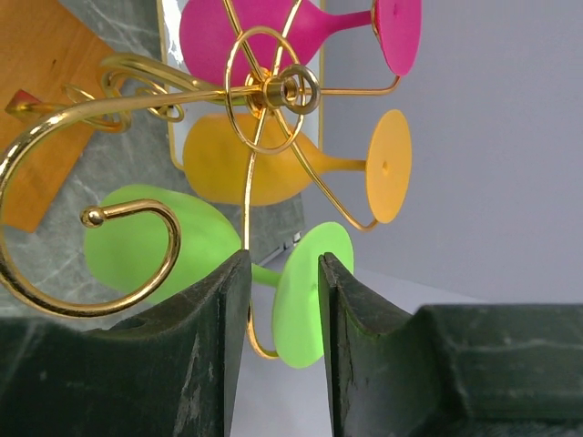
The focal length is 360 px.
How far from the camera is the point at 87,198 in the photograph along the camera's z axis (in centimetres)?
41.0

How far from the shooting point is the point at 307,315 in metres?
0.181

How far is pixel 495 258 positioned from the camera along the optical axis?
1.771 feet

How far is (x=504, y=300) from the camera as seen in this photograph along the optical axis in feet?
1.806

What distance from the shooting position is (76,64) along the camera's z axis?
36.3 cm

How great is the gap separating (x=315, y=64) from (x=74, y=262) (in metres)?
0.394

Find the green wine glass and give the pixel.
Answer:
(137, 241)

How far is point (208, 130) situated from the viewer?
0.287 m

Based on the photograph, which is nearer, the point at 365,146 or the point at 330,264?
the point at 330,264

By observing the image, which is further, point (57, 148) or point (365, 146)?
point (365, 146)

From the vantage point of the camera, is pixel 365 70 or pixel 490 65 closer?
pixel 490 65

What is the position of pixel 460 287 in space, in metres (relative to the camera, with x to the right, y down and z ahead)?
(0.267, 0.118, 0.587)

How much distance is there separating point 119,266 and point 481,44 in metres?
0.488

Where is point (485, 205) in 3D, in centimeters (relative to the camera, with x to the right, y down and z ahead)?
(27.6, -1.6, 52.5)

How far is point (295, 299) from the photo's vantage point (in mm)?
170

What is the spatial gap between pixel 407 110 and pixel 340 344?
0.511 m

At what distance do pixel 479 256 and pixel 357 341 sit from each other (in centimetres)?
55.1

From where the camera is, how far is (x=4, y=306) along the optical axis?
0.362 metres
